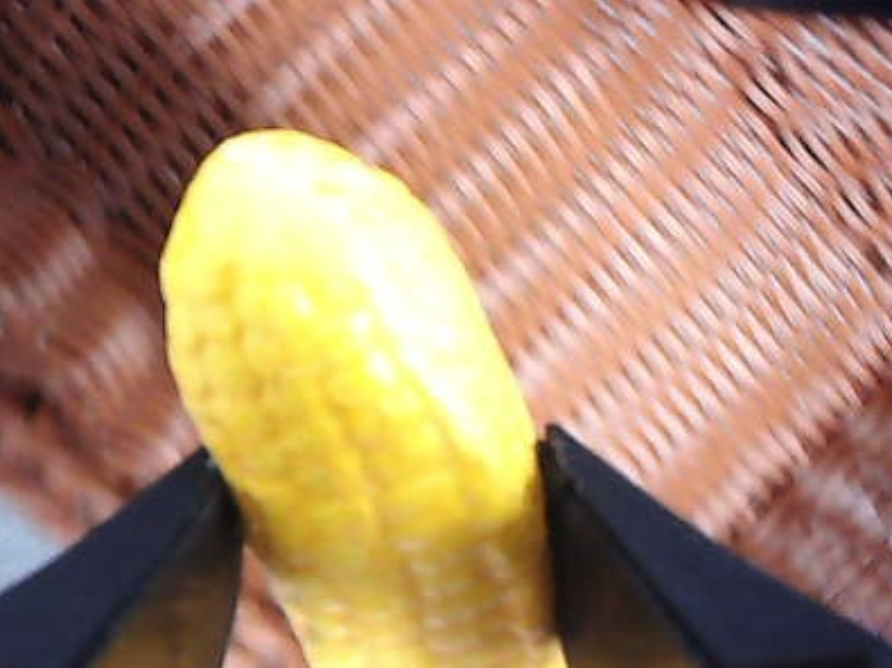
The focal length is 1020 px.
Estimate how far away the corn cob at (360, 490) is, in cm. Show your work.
Real size ~ 4.1 cm
Edge pixels: (250, 540), (530, 414)
Size in pixels = sqrt((530 - 250)**2 + (540 - 414)**2) = 307 px
Distance from the camera = focal length * real size / size in pixels = 1020 * 4.1 / 307 = 13.6 cm
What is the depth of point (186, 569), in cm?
12.4
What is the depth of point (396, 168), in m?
0.245
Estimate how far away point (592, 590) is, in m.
0.128
